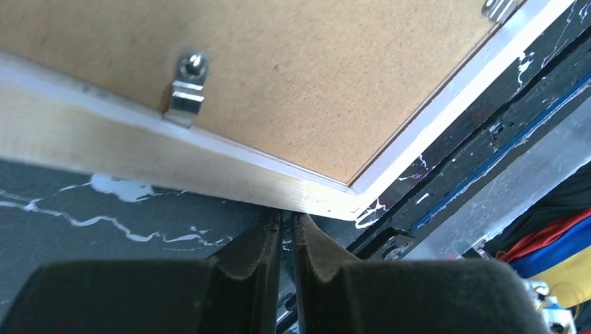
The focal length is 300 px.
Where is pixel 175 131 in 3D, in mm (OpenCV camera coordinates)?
(-34, -11, 89)

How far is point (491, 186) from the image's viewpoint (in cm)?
34.1

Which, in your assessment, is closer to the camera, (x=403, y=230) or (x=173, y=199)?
(x=173, y=199)

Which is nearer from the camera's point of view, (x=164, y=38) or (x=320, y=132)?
(x=164, y=38)

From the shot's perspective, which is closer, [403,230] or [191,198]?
[191,198]

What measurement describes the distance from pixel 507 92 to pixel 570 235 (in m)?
0.85

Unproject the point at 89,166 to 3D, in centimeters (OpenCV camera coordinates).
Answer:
(-5.6, -0.1, 8.3)

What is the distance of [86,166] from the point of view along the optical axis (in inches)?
3.25

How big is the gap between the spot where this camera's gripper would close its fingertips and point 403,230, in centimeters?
19.2

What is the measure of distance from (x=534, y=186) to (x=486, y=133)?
14.66 inches

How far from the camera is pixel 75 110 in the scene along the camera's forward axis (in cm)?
7.2

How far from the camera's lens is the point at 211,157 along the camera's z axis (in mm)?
99

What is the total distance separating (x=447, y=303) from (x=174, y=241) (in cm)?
12.0

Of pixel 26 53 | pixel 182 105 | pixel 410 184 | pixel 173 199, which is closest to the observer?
pixel 26 53

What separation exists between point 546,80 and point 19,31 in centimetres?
29.5

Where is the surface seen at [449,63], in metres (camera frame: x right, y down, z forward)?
(0.067, -0.045, 0.126)

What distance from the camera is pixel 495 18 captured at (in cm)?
11.6

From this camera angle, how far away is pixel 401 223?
11.04 inches

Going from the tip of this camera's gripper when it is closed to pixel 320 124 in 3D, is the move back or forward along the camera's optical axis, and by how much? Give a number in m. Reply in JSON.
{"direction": "back", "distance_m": 0.028}

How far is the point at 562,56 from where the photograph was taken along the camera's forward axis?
20.8cm

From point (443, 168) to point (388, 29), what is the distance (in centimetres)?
17.1

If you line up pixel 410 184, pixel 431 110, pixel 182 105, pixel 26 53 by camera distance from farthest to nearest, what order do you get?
1. pixel 410 184
2. pixel 431 110
3. pixel 182 105
4. pixel 26 53

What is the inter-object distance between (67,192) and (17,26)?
0.153ft

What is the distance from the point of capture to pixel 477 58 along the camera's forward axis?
0.13 meters

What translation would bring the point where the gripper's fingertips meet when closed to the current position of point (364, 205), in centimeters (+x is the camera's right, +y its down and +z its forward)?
(4.2, 0.2, 1.3)

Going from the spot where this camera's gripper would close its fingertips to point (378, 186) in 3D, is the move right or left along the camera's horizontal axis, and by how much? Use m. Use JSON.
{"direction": "right", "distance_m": 0.048}

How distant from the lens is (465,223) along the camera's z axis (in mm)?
411
